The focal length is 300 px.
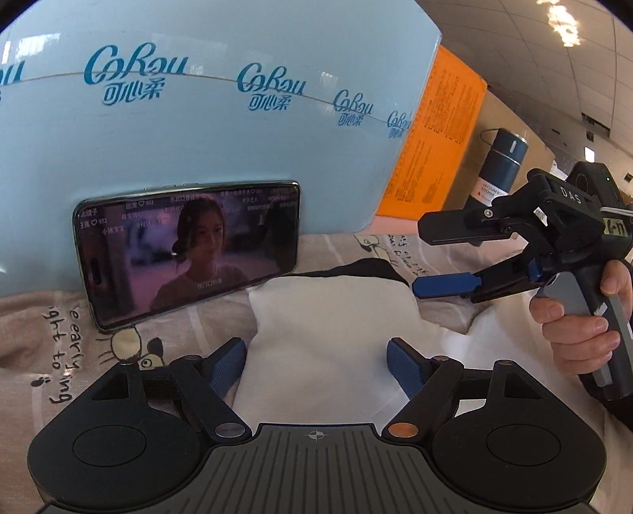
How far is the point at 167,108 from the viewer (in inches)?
4.82

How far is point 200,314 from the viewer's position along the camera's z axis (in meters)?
0.17

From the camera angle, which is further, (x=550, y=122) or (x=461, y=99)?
(x=550, y=122)

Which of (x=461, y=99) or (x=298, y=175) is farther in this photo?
(x=461, y=99)

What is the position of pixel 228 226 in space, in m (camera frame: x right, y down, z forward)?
(-0.058, -0.029, 0.184)

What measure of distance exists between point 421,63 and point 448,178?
0.838ft

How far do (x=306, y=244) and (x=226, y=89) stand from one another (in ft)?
0.51

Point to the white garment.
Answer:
(328, 336)

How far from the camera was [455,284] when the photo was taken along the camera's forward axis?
0.766ft

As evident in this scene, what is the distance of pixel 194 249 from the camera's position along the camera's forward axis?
0.555ft

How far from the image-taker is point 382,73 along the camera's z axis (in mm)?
218

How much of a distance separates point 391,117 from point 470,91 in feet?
0.79

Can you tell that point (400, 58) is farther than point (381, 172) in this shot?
No

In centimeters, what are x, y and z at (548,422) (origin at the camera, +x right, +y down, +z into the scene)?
(5.9, 3.9, 5.1)

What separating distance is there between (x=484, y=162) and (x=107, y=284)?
556 mm

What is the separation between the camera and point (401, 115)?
276 mm

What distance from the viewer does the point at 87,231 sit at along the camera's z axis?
11.6 centimetres

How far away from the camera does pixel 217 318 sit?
0.580 ft
